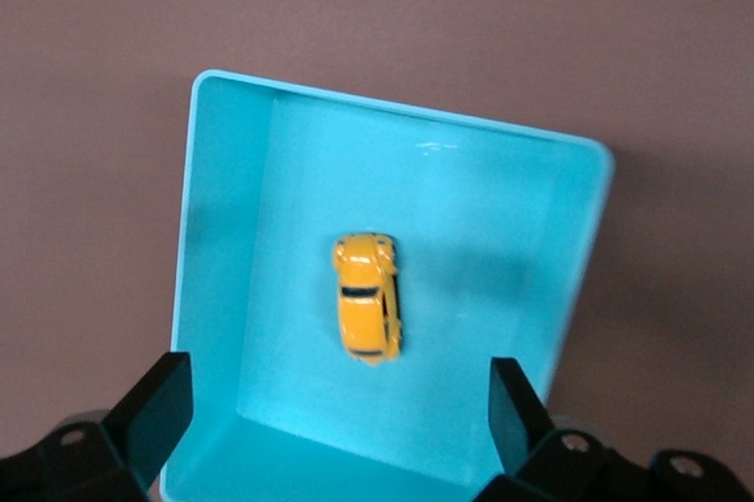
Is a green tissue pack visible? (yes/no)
no

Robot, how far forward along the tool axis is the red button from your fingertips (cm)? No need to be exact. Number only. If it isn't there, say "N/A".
N/A

